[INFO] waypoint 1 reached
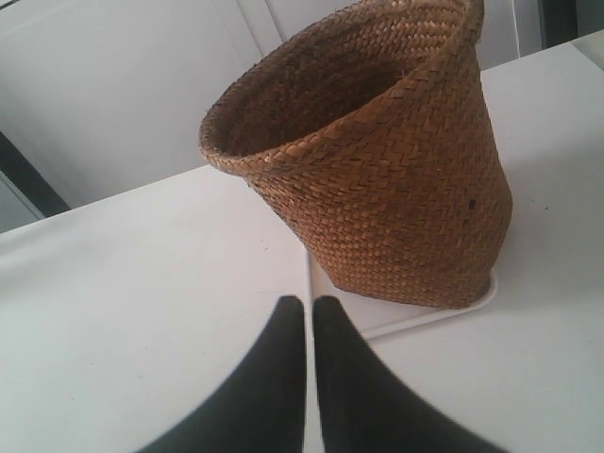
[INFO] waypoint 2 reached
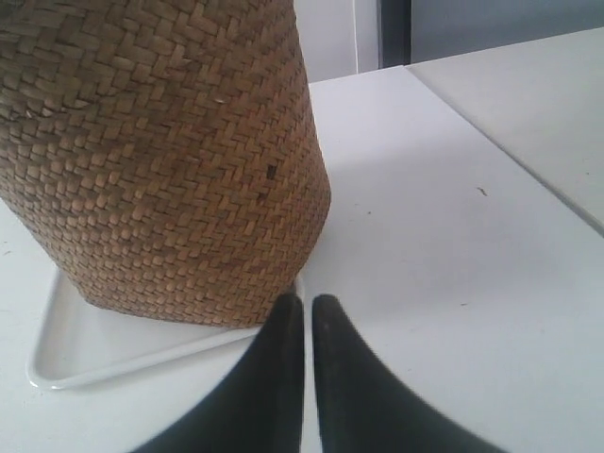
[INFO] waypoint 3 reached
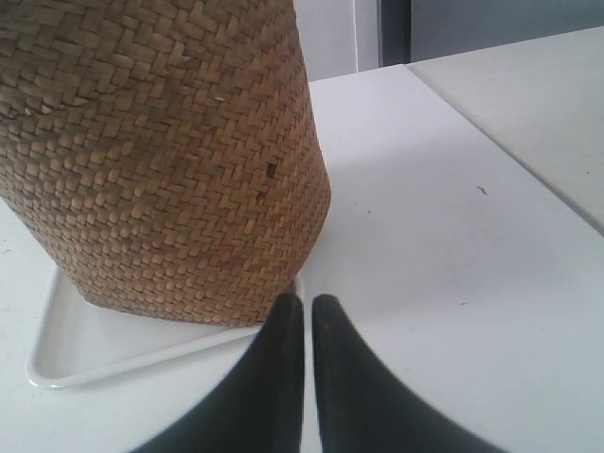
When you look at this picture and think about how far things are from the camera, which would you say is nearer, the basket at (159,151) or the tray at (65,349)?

the basket

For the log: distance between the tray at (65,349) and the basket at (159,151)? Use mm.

190 millimeters

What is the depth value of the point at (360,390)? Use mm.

75 millimeters

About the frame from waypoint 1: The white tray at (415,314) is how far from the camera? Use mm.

458 millimeters

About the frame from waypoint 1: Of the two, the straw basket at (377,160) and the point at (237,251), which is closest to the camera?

the straw basket at (377,160)

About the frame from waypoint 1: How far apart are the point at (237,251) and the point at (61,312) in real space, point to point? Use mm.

297 millimeters

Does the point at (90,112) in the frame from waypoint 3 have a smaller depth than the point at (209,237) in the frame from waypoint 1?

yes

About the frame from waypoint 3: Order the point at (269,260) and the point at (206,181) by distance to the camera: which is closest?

the point at (206,181)

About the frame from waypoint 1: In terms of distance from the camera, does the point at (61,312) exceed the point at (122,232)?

no

